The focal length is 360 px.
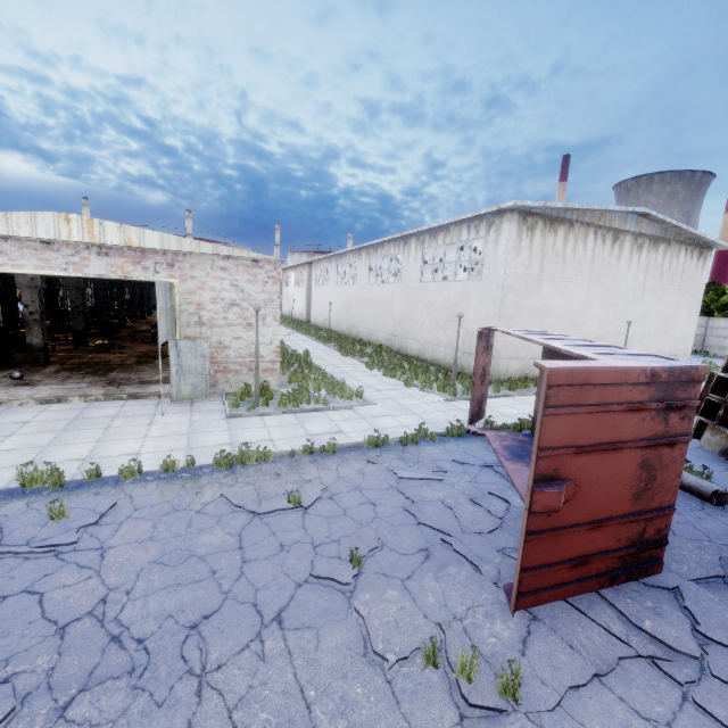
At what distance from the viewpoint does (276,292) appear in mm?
13766

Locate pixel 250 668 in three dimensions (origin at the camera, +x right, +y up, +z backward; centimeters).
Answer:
(-116, -311, -372)

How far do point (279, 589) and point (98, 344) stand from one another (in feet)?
71.9

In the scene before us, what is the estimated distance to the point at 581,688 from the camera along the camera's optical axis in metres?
3.69

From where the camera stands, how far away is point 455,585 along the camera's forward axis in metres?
4.91

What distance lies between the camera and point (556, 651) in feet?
13.1

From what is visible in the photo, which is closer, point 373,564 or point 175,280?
point 373,564

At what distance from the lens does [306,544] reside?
18.4ft

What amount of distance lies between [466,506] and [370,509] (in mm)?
1823

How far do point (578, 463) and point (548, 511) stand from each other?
2.33 feet

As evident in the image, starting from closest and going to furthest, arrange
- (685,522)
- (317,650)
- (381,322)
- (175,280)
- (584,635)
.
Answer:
(317,650)
(584,635)
(685,522)
(175,280)
(381,322)

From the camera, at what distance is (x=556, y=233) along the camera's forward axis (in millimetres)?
17156

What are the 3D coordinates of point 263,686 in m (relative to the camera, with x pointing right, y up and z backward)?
(-0.98, -3.15, -3.55)

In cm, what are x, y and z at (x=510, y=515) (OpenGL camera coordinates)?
(264, -274, -656)

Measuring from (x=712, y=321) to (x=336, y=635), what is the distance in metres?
47.0

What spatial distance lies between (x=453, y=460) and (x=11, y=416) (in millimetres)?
12103

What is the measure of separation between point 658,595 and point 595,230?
18036 mm

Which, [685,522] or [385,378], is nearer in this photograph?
[685,522]

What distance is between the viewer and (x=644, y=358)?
17.4 feet

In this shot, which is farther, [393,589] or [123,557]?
[123,557]

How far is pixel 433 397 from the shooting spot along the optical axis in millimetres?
14375

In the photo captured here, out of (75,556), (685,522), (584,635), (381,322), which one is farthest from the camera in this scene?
(381,322)

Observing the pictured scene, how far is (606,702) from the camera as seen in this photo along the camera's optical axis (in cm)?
357
